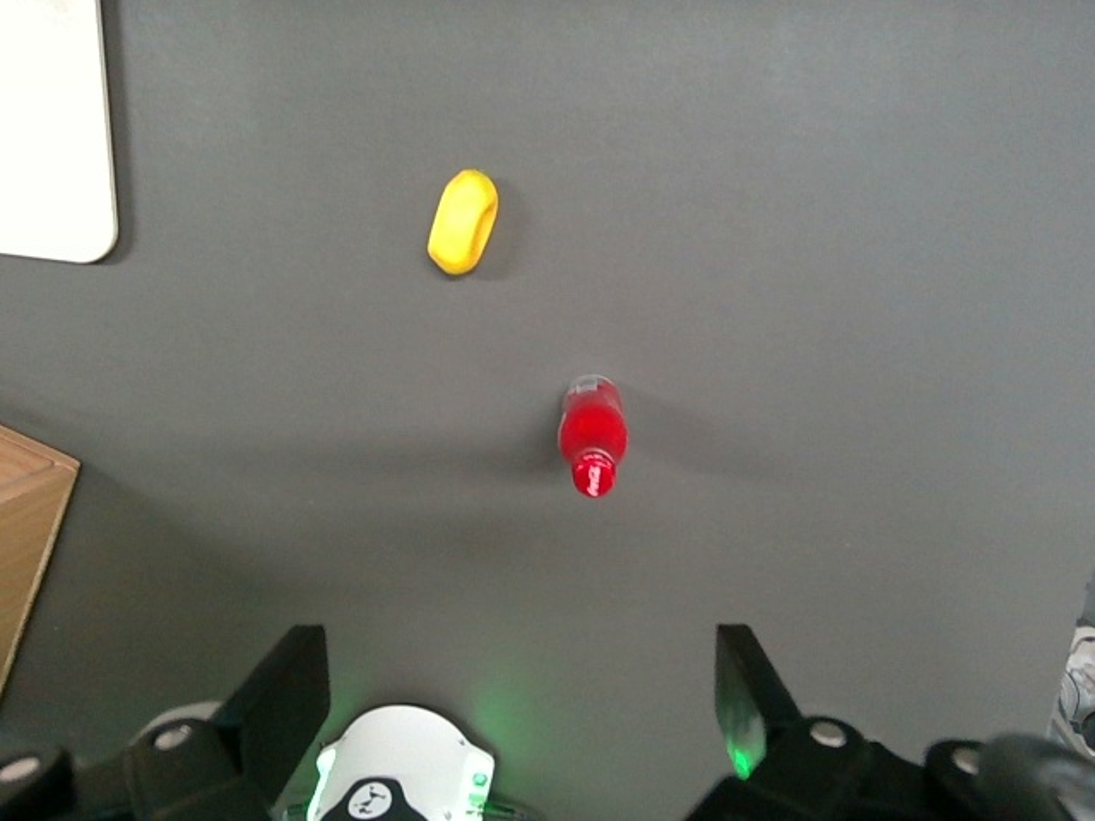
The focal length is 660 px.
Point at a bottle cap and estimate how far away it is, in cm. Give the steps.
Pixel: (594, 469)
Edge pixels: (593, 452), (593, 496)
Size in pixels = 496 − 452 = 44 px
True size ≈ 2.8 cm
Depth = focal length × true size ÷ size in pixels = 660 × 2.8 ÷ 44 = 42.0 cm
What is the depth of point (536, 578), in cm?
64.7
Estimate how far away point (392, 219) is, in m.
0.56
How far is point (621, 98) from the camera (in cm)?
52.7
